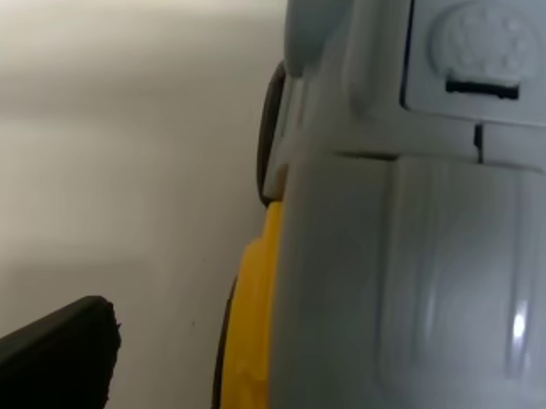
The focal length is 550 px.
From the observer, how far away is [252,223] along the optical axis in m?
0.118

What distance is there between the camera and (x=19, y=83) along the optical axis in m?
0.134

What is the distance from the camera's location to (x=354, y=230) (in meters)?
0.063

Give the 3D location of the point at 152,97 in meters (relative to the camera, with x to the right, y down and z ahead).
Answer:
(-0.027, -0.025, 0.130)

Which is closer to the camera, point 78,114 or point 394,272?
point 394,272

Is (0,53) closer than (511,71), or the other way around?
(511,71)

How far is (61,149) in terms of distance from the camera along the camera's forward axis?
0.421 feet

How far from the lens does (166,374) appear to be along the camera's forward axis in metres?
0.111

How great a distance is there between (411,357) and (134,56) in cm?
10.3

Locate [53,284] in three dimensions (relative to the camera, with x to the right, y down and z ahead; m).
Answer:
(-0.044, 0.016, 0.119)

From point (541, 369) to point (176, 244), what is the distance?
7.9 centimetres

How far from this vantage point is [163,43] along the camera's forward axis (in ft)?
0.441

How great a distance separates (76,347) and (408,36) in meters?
0.070

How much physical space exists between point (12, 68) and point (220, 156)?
5.5cm

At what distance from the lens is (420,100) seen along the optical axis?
0.066m

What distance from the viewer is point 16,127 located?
0.430ft

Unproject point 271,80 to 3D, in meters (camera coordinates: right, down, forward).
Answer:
(0.000, -0.029, 0.127)

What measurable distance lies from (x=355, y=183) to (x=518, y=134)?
2.1cm

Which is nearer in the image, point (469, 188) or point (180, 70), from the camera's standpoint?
point (469, 188)

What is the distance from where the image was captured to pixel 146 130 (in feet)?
0.418

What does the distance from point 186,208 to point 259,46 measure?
0.140ft
